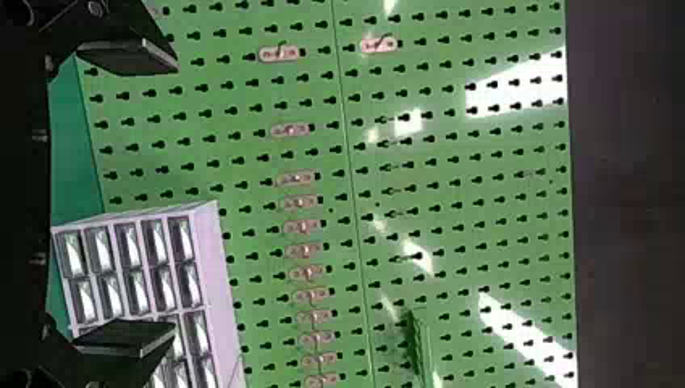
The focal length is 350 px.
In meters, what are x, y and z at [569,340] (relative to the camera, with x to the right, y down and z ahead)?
(0.541, 0.343, 0.823)

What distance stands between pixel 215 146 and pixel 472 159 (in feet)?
1.780

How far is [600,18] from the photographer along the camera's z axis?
32.15 inches

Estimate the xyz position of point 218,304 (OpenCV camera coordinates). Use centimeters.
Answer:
(-22.6, 20.0, 64.0)

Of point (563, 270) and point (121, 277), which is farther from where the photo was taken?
point (563, 270)

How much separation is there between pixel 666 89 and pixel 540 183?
425mm

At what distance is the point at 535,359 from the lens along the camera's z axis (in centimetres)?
82.2

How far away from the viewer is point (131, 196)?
2.270 ft

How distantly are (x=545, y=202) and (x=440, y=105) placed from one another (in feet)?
1.071

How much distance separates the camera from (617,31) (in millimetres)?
822

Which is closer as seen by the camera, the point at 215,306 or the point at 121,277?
the point at 121,277

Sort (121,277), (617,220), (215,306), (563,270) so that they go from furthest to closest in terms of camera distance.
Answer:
(617,220) > (563,270) > (215,306) > (121,277)

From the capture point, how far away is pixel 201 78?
681 mm

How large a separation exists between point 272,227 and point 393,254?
26.6 cm

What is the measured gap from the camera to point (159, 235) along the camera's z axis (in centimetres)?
55.3

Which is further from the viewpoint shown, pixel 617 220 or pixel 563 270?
pixel 617 220

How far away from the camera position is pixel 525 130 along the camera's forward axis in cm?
75.7

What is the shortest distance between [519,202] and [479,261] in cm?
15.7

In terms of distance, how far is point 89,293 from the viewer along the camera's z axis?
553 mm

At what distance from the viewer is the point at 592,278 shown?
897 millimetres

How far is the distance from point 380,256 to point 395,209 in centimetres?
10.6

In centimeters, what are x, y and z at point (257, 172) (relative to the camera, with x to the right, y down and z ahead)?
(-17.1, -4.8, 71.1)

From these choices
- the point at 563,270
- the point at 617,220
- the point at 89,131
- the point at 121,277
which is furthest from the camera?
the point at 617,220
